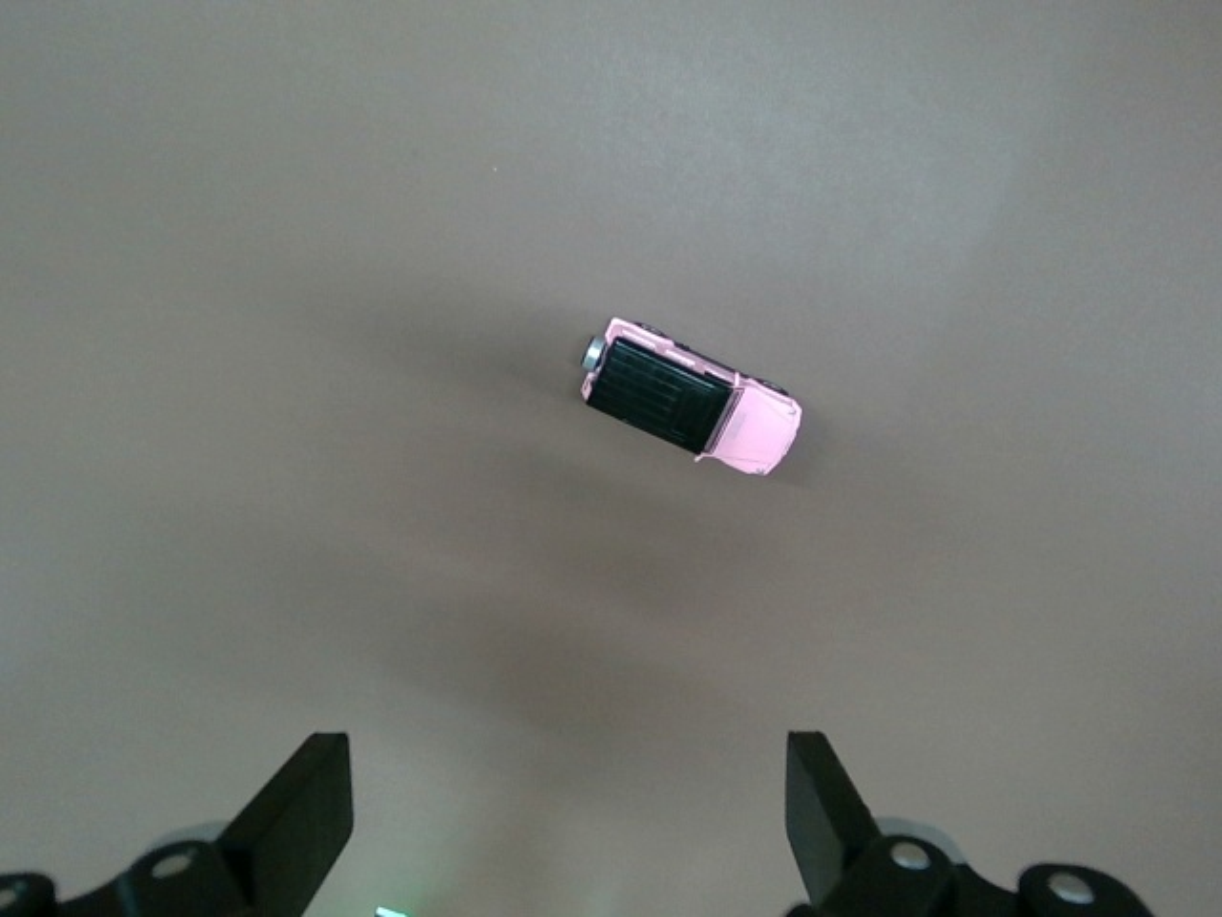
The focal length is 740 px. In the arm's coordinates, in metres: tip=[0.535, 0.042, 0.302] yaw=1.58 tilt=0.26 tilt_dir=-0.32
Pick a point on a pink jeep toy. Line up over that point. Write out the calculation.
Pink jeep toy: pixel (646, 381)
Where the gripper would land: (636, 426)
Offset right in the picture ≈ 0.006 m
Offset up in the picture ≈ 0.026 m
Picture right, in the arm's axes = (cos(yaw), sin(yaw)) = (cos(1.58), sin(1.58)) = (-0.009, 1.000)
Picture up, in the arm's axes = (-sin(yaw), cos(yaw)) = (-1.000, -0.009)
Move = offset right * picture right + offset up * picture up = 0.006 * (-0.009, 1.000) + 0.026 * (-1.000, -0.009) = (-0.026, 0.006) m
Goal = tip + move = (0.535, 0.042) + (-0.026, 0.006) = (0.509, 0.048) m
Length of the move = sqrt((-0.026)^2 + 0.006^2) = 0.027 m
Lined up before moving (within 0.02 m)? 0.027 >= 0.02, so no
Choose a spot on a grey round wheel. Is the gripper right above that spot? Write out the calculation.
Grey round wheel: pixel (596, 344)
Where the gripper would land: (636, 426)
Offset right in the picture ≈ -0.022 m
Offset up in the picture ≈ 0.042 m
Picture right, in the arm's axes = (cos(yaw), sin(yaw)) = (cos(1.58), sin(1.58)) = (-0.009, 1.000)
Picture up, in the arm's axes = (-sin(yaw), cos(yaw)) = (-1.000, -0.009)
Move = offset right * picture right + offset up * picture up = -0.022 * (-0.009, 1.000) + 0.042 * (-1.000, -0.009) = (-0.042, -0.022) m
Goal = tip + move = (0.535, 0.042) + (-0.042, -0.022) = (0.493, 0.020) m
Length of the move = sqrt((-0.042)^2 + (-0.022)^2) = 0.047 m
Lined up (within 0.02 m)? 0.047 >= 0.02, so no
